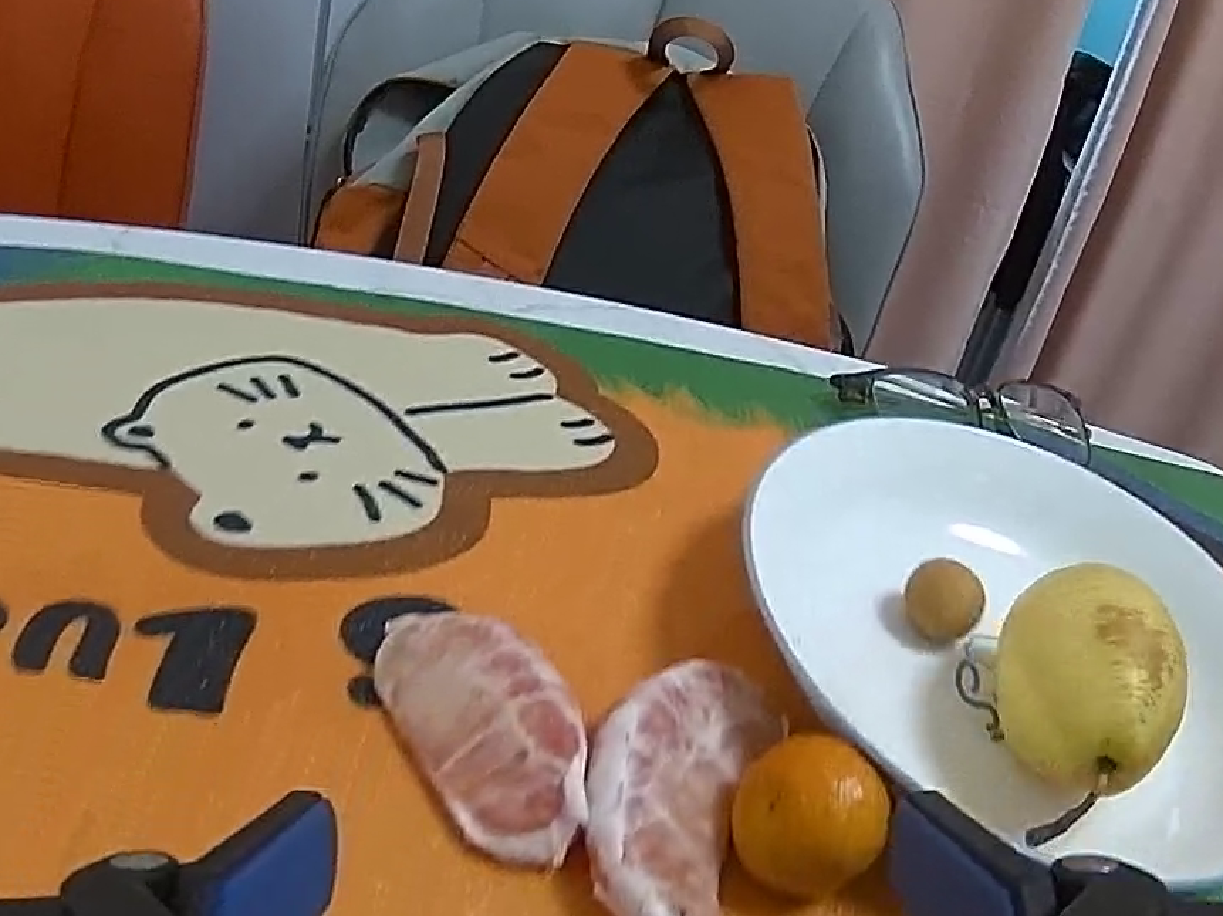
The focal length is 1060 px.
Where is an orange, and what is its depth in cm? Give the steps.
Position in the image: (813, 804)
Edge pixels: (742, 865), (872, 768)
Apparent size = √((872 - 742)² + (865 - 768)²) = 162 px
Physical size ≈ 3.9 cm
Depth = focal length × physical size / apparent size = 1060 × 3.9 / 162 = 25.5 cm
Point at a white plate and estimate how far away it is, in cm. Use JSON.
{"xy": [852, 503], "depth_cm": 35.4}
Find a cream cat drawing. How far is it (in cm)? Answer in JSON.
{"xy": [291, 439], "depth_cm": 35.7}
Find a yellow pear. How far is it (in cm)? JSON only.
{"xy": [1090, 644], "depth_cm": 26.7}
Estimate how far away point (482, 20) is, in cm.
75.2
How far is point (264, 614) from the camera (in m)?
0.292
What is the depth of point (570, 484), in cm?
37.3
